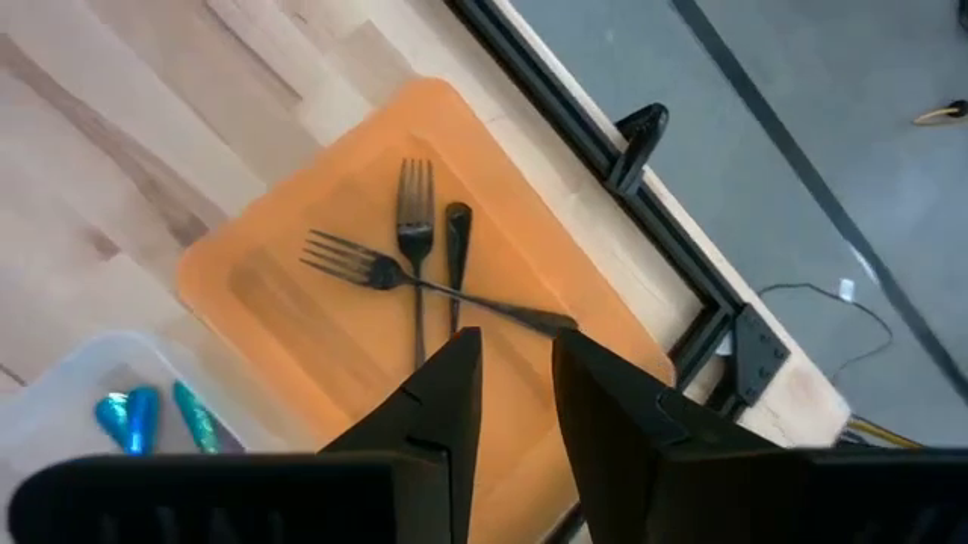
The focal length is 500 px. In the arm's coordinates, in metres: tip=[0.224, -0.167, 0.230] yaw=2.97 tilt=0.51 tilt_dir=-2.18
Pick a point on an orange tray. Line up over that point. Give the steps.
Orange tray: pixel (321, 331)
Where the gripper would land: (418, 329)
Gap right in the image: about -0.064 m
Gap up in the image: about -0.002 m
Image right, in the arm's axes = (cos(yaw), sin(yaw)) = (cos(2.97), sin(2.97)) = (-0.985, 0.171)
Image up, in the arm's axes = (-sin(yaw), cos(yaw)) = (-0.171, -0.985)
Move = gap right * image right + gap up * image up = -0.064 * (-0.985, 0.171) + (-0.002) * (-0.171, -0.985) = (0.063, -0.009) m
New position = tip + move = (0.224, -0.167) + (0.063, -0.009) = (0.287, -0.176) m
Distance to move = sqrt(0.063^2 + (-0.009)^2) = 0.064 m
Lined up already (within 0.02 m)? 0.064 >= 0.02, so no
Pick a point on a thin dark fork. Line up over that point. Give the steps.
Thin dark fork: pixel (341, 257)
Where the gripper would land: (418, 329)
Gap right in the image: about -0.053 m
Gap up in the image: about 0.047 m
Image right, in the arm's axes = (cos(yaw), sin(yaw)) = (cos(2.97), sin(2.97)) = (-0.985, 0.171)
Image up, in the arm's axes = (-sin(yaw), cos(yaw)) = (-0.171, -0.985)
Move = gap right * image right + gap up * image up = -0.053 * (-0.985, 0.171) + 0.047 * (-0.171, -0.985) = (0.044, -0.055) m
New position = tip + move = (0.224, -0.167) + (0.044, -0.055) = (0.268, -0.222) m
Distance to move = sqrt(0.044^2 + (-0.055)^2) = 0.070 m
Lined up already (within 0.02 m)? 0.070 >= 0.02, so no
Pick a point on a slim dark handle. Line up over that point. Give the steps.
Slim dark handle: pixel (530, 318)
Where the gripper would land: (418, 329)
Gap right in the image: about 0.081 m
Gap up in the image: about 0.007 m
Image right, in the arm's axes = (cos(yaw), sin(yaw)) = (cos(2.97), sin(2.97)) = (-0.985, 0.171)
Image up, in the arm's axes = (-sin(yaw), cos(yaw)) = (-0.171, -0.985)
Move = gap right * image right + gap up * image up = 0.081 * (-0.985, 0.171) + 0.007 * (-0.171, -0.985) = (-0.081, 0.007) m
New position = tip + move = (0.224, -0.167) + (-0.081, 0.007) = (0.143, -0.160) m
Distance to move = sqrt((-0.081)^2 + 0.007^2) = 0.081 m
Lined up already (within 0.02 m)? 0.081 >= 0.02, so no
